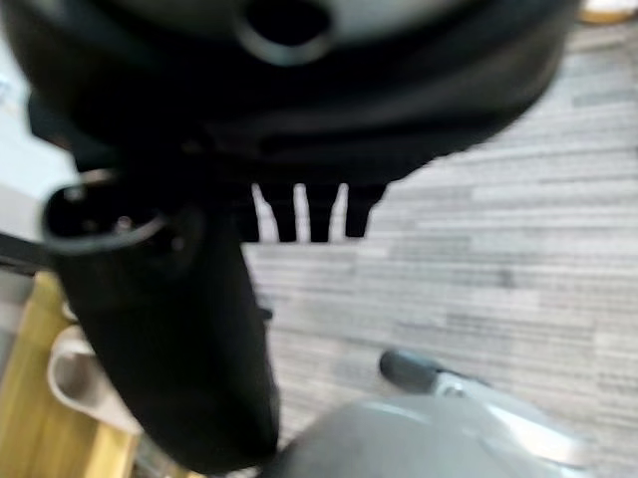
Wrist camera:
What distance separates pixel (x=423, y=111) from the camera, in cm? Roughly is fine.
5

Which is the more faraway one, pixel (x=464, y=301) or pixel (x=164, y=349)?
pixel (x=464, y=301)

how far away is pixel (x=97, y=408) from the camera in this shot
Answer in cm. Roughly is fine.
42

Determine whether pixel (x=287, y=311) or pixel (x=240, y=319) is closer to the camera.
pixel (x=240, y=319)

What's the camera's distance to pixel (x=92, y=299), in cm? Roughly is fine.
6

